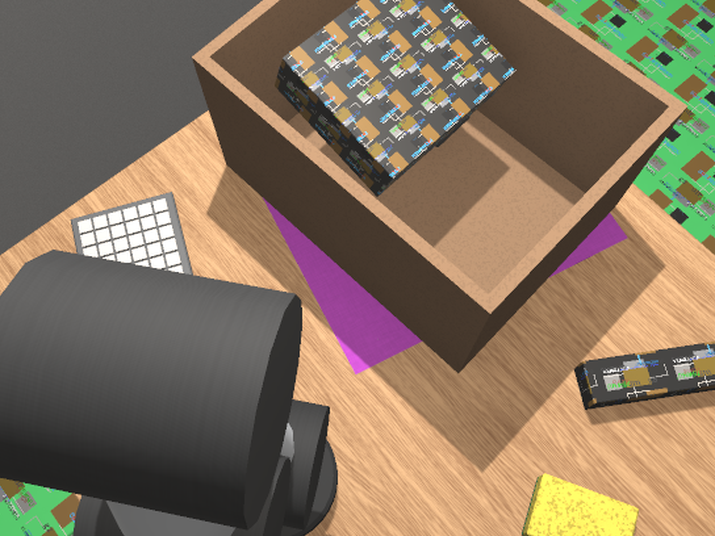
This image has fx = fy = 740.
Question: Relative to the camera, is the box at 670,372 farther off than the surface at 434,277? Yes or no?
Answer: yes

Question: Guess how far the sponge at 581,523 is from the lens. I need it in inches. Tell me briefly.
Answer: Depth: 30.5 in.

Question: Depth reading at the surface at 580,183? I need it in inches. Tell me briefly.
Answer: About 37.1 in.

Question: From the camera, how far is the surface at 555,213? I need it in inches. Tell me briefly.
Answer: Approximately 37.0 in.

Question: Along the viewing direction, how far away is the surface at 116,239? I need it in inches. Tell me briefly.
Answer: That's 35.8 in.

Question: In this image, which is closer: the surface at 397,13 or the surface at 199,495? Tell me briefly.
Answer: The surface at 199,495, by the look of it.

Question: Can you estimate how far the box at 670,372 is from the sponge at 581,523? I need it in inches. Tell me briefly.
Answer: My estimate is 7.7 in.

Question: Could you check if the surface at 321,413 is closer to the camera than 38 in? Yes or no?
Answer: yes

